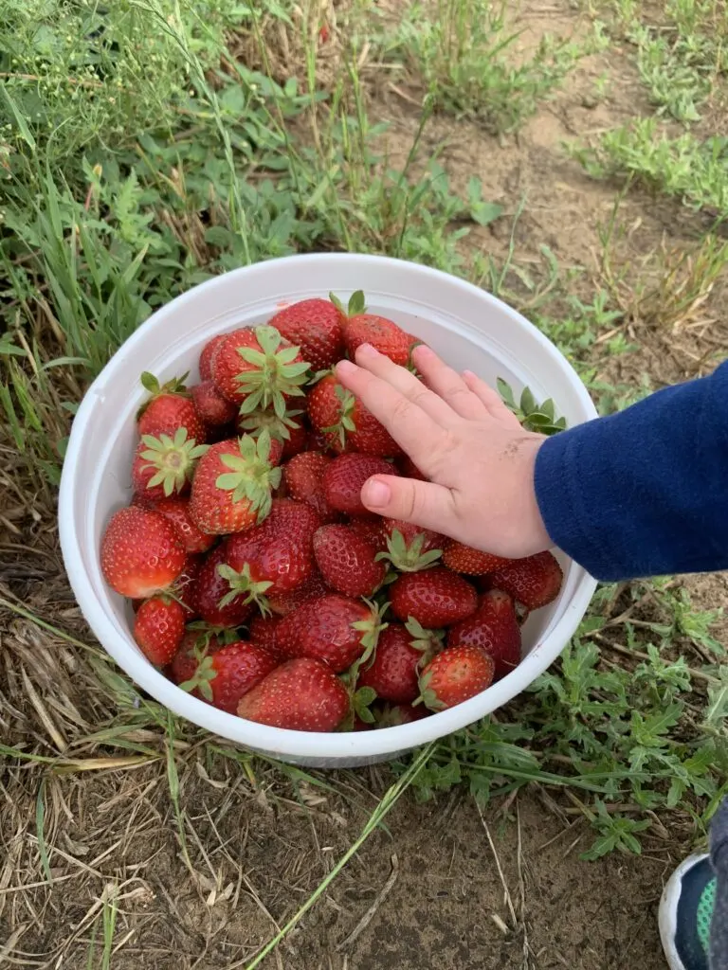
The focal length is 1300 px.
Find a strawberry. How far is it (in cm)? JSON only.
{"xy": [298, 697], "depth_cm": 48.9}
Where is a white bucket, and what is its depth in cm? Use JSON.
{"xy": [252, 304], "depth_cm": 58.8}
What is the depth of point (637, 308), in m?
0.70
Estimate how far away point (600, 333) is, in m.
0.70
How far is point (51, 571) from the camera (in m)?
0.59
